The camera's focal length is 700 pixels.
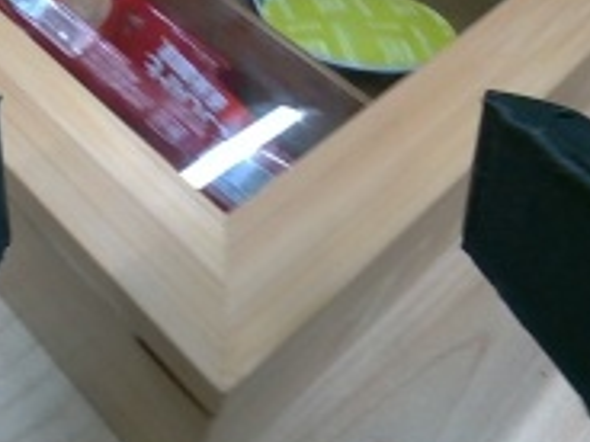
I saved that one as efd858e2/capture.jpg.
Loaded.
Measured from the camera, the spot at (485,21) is 0.183 m away.
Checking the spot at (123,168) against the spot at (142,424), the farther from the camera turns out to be the spot at (142,424).
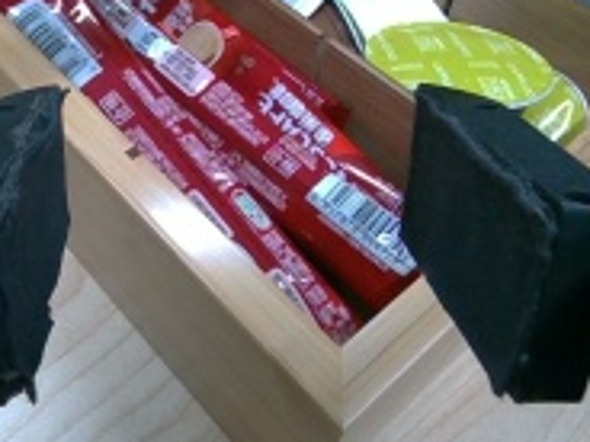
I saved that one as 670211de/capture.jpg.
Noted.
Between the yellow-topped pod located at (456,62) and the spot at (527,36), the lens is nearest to the yellow-topped pod located at (456,62).
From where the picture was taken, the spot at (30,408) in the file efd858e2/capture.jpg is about 0.184 m away.
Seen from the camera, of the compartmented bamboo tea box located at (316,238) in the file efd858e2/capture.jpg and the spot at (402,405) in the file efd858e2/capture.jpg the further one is the spot at (402,405) in the file efd858e2/capture.jpg.
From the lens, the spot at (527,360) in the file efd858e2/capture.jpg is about 0.224 m away.
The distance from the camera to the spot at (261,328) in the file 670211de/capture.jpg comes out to 0.148 m.
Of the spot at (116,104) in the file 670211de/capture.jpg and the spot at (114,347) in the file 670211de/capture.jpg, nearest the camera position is the spot at (116,104) in the file 670211de/capture.jpg.
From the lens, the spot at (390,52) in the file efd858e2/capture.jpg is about 0.180 m away.
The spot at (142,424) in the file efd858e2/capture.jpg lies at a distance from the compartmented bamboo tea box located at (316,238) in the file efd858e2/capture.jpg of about 0.060 m.
